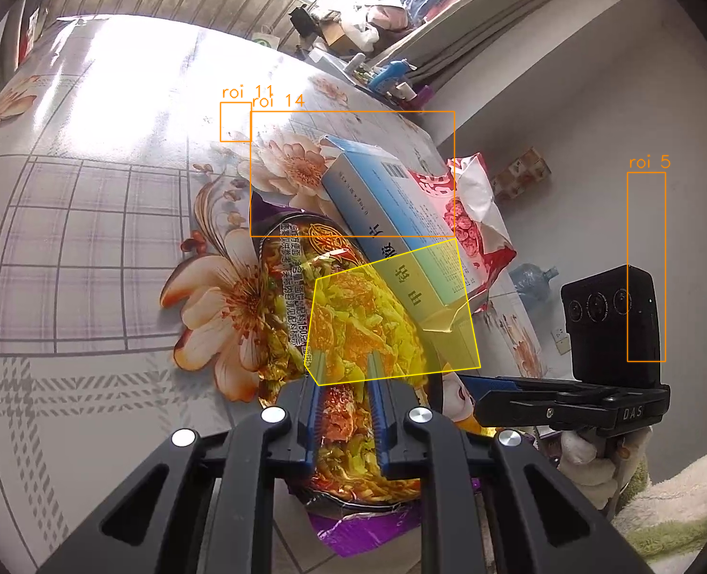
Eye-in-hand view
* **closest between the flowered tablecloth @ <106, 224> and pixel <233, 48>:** The flowered tablecloth @ <106, 224>
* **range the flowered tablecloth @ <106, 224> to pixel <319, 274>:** 111mm
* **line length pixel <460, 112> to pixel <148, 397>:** 1658mm
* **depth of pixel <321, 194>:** 206mm
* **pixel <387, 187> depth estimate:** 211mm
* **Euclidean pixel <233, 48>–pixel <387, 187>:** 295mm
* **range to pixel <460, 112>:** 1274mm
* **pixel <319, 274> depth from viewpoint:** 139mm
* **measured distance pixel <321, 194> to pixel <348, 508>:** 194mm
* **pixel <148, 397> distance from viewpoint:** 96mm
